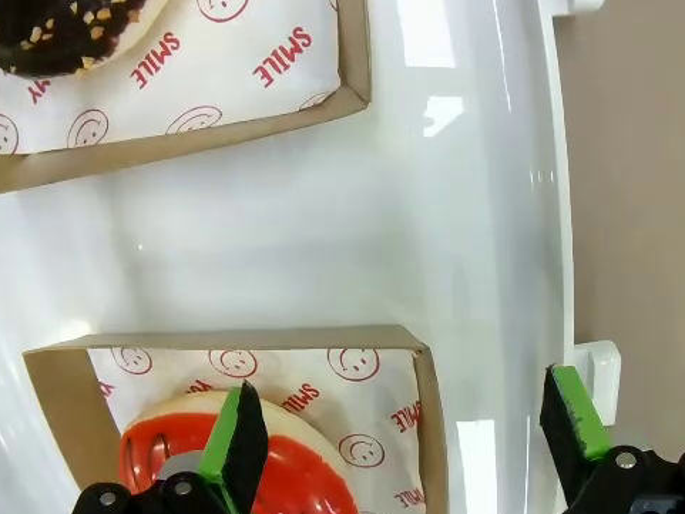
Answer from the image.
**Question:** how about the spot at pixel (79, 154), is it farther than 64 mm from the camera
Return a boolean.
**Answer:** true

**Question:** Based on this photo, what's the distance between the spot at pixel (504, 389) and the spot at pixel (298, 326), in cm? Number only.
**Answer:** 7.6

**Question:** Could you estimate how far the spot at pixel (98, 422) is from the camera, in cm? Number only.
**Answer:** 18.5

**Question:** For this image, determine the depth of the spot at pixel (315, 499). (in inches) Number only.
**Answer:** 6.5

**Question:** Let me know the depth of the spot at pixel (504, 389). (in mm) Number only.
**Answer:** 172

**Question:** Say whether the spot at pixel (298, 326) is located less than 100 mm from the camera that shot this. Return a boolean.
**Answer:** false

